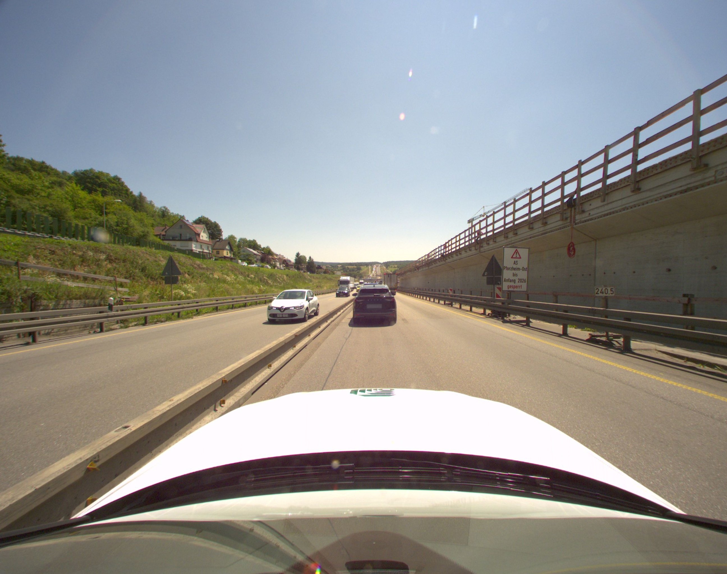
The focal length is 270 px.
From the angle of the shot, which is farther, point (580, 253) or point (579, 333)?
point (580, 253)

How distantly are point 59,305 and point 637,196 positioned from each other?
2041cm

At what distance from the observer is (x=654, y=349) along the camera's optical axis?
20.7 feet

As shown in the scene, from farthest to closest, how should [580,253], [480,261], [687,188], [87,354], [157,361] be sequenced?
1. [480,261]
2. [580,253]
3. [687,188]
4. [87,354]
5. [157,361]

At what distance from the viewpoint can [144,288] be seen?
16775mm

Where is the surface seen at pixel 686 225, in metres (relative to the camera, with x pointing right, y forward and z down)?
(9.49, 8.12, -1.78)

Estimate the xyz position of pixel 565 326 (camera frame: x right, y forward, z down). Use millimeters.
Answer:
(6027, 8337, 1232)

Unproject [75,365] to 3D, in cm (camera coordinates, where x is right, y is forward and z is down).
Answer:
(-606, 563, 163)

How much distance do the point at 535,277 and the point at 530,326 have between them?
7146mm

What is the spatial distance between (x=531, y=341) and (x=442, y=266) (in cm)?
2713

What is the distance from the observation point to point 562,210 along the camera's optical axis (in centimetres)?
1176

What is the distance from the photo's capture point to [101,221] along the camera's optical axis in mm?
38517

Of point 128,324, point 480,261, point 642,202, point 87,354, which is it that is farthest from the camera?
point 480,261

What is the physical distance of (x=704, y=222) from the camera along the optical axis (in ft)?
25.2

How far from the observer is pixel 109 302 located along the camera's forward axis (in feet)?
33.3

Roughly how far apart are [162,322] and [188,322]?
122cm

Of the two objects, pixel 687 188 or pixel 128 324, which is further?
pixel 128 324

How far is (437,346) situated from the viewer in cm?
687

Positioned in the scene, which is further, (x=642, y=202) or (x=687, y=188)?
(x=642, y=202)

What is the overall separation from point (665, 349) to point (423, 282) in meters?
45.4

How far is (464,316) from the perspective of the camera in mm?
13282

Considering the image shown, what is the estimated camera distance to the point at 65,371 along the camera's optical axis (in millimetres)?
5146

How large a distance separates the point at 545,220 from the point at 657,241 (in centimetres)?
465
